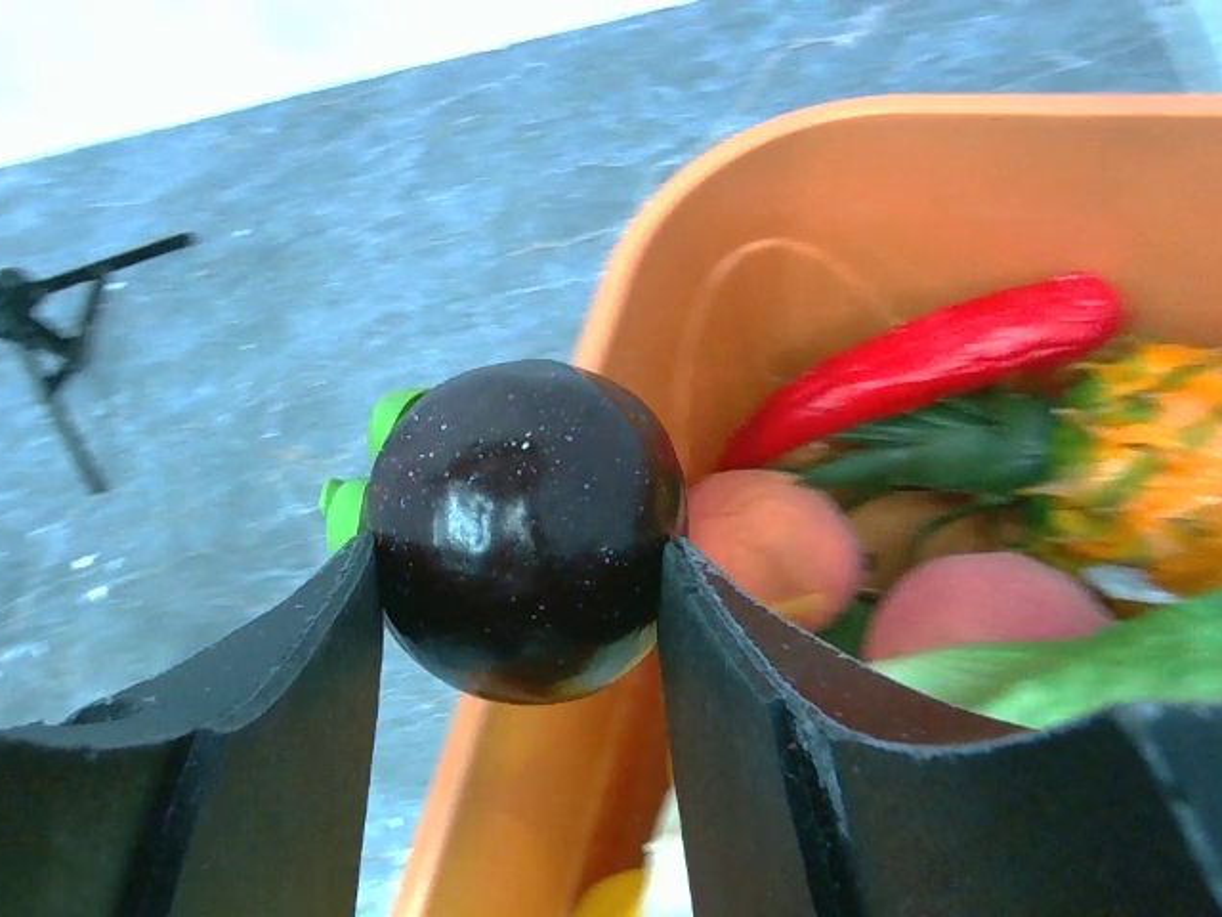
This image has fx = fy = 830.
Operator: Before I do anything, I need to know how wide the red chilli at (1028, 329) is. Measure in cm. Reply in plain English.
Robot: The width across the red chilli at (1028, 329) works out to 2.8cm.
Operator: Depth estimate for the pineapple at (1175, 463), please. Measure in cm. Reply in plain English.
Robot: The pineapple at (1175, 463) appears at a camera distance of 22.5cm.
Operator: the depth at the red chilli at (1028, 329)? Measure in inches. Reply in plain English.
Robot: In camera coordinates, the red chilli at (1028, 329) has a depth of 10.1in.
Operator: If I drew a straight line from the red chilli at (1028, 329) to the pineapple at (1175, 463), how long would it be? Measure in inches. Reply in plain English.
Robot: distance from the red chilli at (1028, 329) to the pineapple at (1175, 463) is roughly 2.2in
